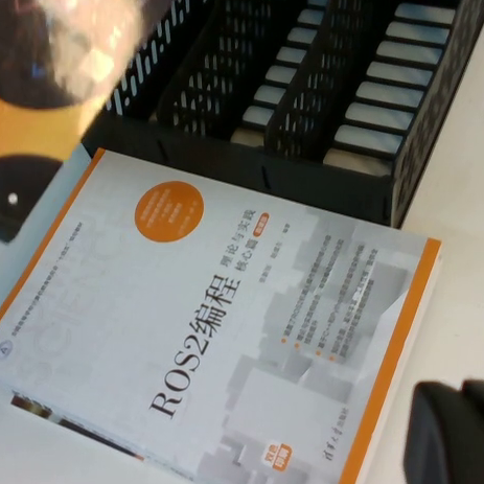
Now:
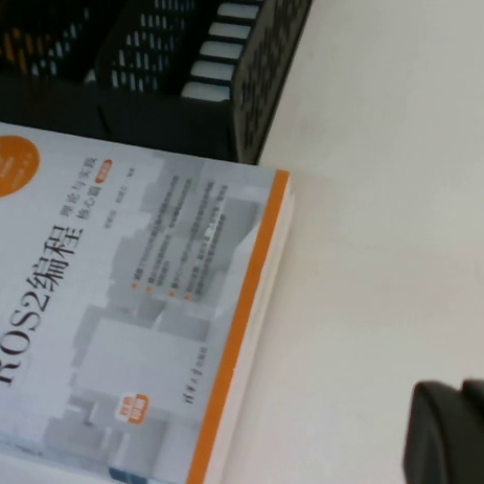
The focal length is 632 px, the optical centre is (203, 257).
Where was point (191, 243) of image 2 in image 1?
[339, 305]
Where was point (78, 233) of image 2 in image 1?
[236, 284]
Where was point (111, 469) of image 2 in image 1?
out of view
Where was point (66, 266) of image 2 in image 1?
[224, 314]
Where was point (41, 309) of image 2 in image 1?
[200, 353]
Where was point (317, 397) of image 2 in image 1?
hidden
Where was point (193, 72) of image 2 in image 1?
[348, 116]
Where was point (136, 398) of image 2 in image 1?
[280, 448]
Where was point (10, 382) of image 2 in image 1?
[172, 415]
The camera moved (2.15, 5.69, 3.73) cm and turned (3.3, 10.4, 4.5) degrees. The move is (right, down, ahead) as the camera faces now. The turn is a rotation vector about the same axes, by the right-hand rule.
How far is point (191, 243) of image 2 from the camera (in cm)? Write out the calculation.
Match in image 1: (339, 305)
Lens distortion: small
Without the rotation = (339, 305) rotated by (-3.3, -10.4, -4.5) degrees = (227, 334)
Disparity in y = 334 - 243 = 91 px
Pixels from centre = 334 - 257 = 77 px
Depth = (focal length * move down - pixels from centre * move ahead) / disparity = (632 * 5.69 - 77 * 3.73) / 91 = (3596.08 - 287.21) / 91 = 3308.87 / 91 = 36.4 cm
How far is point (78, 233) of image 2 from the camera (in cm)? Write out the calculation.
Match in image 1: (236, 284)
Lens distortion: small
Without the rotation = (236, 284) rotated by (-3.3, -10.4, -4.5) degrees = (124, 323)
Disparity in y = 323 - 233 = 90 px
Pixels from centre = 323 - 257 = 66 px
Depth = (focal length * move down - pixels from centre * move ahead) / disparity = (632 * 5.69 - 66 * 3.73) / 90 = (3596.08 - 246.18) / 90 = 3349.9 / 90 = 37.2 cm
